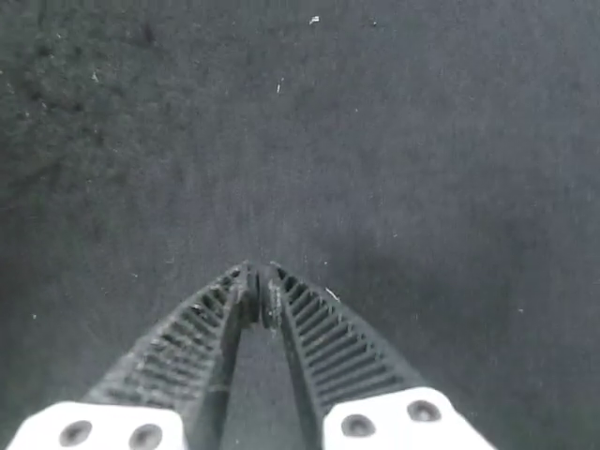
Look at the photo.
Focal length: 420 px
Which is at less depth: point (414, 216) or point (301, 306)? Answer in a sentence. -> Point (301, 306) is nearer the lens.
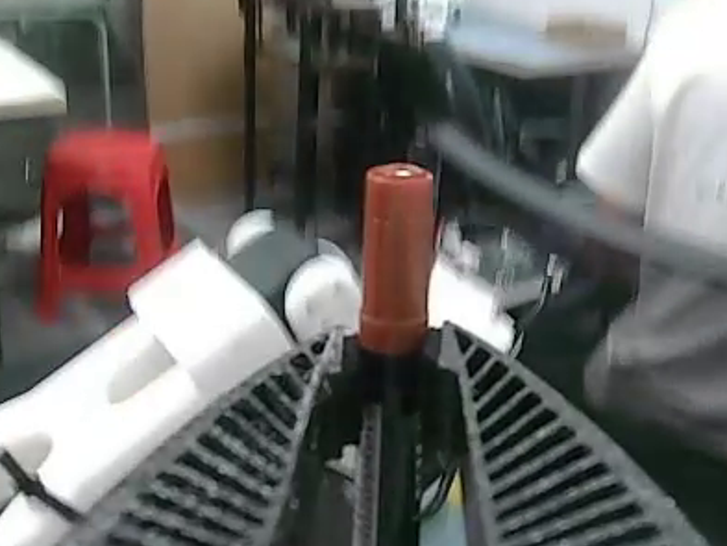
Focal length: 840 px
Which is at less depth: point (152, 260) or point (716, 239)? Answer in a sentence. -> Point (716, 239) is nearer the lens.
